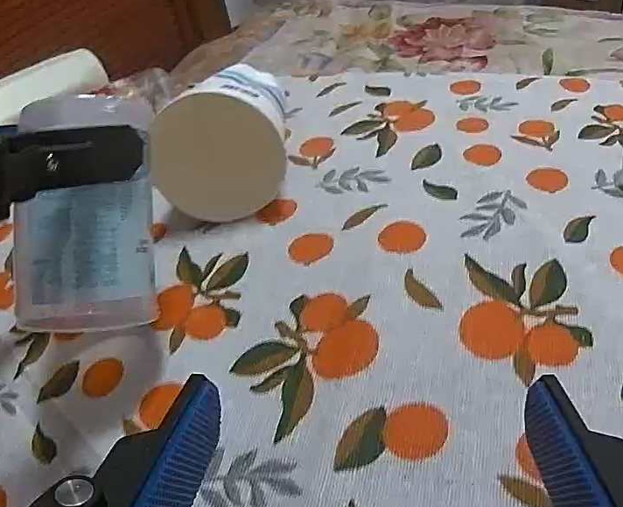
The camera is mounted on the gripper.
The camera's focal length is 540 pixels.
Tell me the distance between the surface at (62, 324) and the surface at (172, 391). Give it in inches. 2.0
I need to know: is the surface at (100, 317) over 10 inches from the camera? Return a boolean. false
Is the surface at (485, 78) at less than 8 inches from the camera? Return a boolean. false
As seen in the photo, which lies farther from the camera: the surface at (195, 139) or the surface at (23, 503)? surface at (195, 139)
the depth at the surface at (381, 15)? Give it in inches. 52.4
